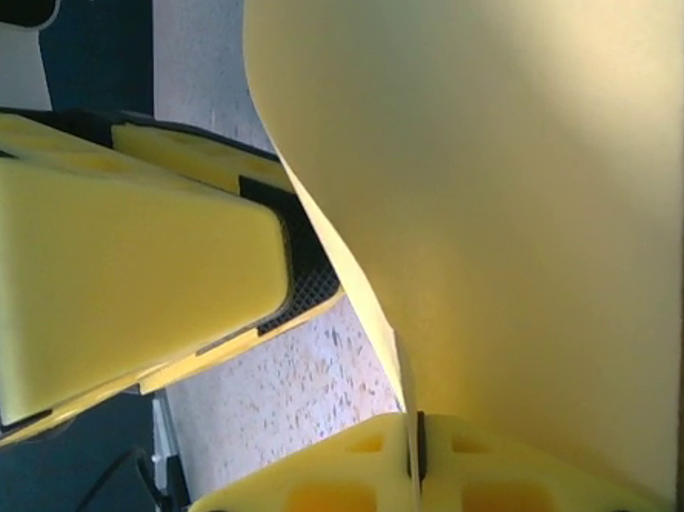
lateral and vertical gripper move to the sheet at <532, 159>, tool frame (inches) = 1 right, 2 up
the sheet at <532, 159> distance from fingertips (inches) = 2
